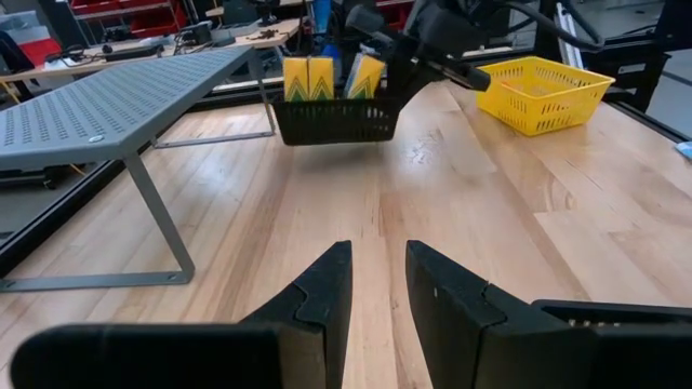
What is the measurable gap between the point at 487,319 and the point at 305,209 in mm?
326

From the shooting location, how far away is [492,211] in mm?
334

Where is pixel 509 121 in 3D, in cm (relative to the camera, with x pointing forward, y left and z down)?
(47.2, -21.8, -10.3)

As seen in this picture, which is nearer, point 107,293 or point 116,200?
point 107,293

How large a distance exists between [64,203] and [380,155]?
404 millimetres

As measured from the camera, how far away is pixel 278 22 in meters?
2.186

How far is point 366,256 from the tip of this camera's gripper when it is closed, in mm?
200

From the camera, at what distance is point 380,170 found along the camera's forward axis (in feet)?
1.395

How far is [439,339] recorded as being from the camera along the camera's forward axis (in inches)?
3.08

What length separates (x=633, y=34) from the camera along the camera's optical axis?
68.4cm

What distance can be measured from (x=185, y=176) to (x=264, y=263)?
0.794 feet

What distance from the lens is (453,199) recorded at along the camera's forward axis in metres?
0.357

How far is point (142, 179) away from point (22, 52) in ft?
8.259

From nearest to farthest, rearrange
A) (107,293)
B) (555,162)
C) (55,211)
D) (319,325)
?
(319,325) → (107,293) → (555,162) → (55,211)

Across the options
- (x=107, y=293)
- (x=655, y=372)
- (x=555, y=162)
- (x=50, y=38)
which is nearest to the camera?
(x=655, y=372)

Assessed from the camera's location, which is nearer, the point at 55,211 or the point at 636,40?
the point at 55,211

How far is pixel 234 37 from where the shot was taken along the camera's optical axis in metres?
1.930

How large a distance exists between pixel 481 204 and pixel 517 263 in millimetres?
81

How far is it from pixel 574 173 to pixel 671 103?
8.767ft

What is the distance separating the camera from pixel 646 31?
26.83 inches

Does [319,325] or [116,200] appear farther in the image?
[116,200]

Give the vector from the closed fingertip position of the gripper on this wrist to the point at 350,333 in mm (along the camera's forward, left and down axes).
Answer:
(135, 9, 76)

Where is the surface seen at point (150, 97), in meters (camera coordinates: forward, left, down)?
(0.328, 0.187, -0.095)

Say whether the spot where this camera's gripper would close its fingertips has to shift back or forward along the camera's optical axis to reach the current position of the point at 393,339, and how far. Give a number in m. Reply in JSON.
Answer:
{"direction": "forward", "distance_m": 0.127}

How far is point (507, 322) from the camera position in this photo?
5.9 cm

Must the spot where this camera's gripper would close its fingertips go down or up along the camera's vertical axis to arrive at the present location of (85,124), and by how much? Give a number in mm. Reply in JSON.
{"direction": "up", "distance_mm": 79}

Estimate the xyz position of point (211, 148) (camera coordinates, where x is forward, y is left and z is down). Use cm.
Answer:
(55.7, 21.9, -7.8)
